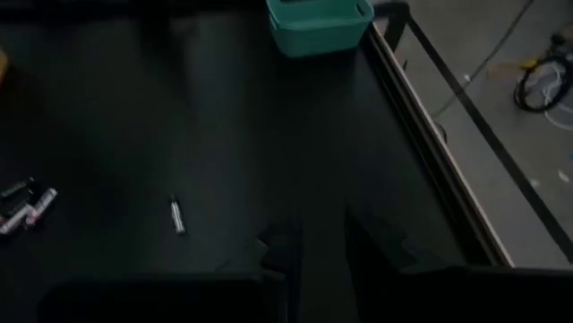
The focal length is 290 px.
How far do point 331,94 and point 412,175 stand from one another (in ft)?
0.524

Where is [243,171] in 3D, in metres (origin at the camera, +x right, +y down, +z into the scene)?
(-0.054, 0.010, 0.348)

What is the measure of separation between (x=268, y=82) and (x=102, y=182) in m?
0.250

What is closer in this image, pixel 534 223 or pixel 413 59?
pixel 534 223

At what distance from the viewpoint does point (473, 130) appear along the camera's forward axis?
152.4cm

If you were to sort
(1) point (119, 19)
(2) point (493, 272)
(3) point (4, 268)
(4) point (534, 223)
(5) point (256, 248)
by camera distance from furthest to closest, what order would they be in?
(4) point (534, 223) → (1) point (119, 19) → (3) point (4, 268) → (5) point (256, 248) → (2) point (493, 272)

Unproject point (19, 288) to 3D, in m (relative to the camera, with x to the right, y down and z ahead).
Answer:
(-0.251, 0.116, 0.268)

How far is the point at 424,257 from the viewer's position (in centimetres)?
6.3

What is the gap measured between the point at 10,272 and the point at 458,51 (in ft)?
7.391

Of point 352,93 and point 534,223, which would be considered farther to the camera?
point 534,223

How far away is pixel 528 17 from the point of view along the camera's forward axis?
212.5cm

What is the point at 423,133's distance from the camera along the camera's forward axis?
0.380 meters

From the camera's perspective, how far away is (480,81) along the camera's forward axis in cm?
173.1

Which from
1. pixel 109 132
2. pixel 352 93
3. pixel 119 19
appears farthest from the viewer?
pixel 119 19

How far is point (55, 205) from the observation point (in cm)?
31.1

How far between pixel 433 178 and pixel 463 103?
153.6cm

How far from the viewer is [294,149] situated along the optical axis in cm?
37.0

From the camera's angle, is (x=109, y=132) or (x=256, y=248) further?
(x=109, y=132)

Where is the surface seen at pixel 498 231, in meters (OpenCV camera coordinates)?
(0.898, 0.292, 1.237)

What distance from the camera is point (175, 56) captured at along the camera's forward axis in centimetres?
44.6

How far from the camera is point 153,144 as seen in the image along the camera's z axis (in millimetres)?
360

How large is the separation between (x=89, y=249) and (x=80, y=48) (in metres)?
0.329

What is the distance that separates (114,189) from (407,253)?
1.126 feet
